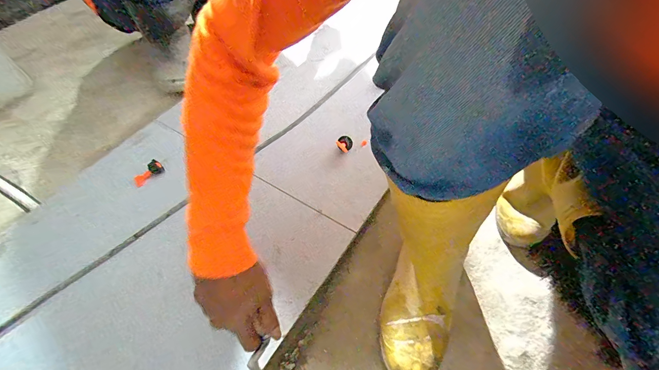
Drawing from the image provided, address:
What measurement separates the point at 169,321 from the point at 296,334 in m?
0.210

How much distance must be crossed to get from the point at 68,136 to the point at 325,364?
3.091 feet

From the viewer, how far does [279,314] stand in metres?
0.495

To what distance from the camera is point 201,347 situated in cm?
48.6

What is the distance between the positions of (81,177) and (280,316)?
1.913 feet

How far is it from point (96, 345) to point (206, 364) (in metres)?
0.183

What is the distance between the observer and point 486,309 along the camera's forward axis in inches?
20.42

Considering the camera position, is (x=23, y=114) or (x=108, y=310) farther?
(x=23, y=114)

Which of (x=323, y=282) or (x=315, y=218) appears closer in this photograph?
(x=323, y=282)

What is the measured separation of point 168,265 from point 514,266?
615 mm

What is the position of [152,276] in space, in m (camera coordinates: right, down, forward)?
(-0.312, 0.161, 0.550)

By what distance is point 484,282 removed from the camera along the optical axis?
54.0 cm

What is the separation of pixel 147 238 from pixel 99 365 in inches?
8.23

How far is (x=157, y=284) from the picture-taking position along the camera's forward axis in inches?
21.31

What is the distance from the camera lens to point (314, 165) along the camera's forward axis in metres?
0.683

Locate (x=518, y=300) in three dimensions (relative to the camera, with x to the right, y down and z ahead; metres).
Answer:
(0.317, 0.193, 0.523)

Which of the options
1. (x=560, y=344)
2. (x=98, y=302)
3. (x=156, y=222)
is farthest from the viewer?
(x=156, y=222)

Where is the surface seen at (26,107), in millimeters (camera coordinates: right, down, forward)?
(-879, -226, 907)

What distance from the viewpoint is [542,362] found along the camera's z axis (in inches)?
18.37

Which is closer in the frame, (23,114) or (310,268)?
(310,268)

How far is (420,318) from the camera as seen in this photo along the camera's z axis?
18.25 inches

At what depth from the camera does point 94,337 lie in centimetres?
49.9

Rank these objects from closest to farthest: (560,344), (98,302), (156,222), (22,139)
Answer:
(560,344)
(98,302)
(156,222)
(22,139)
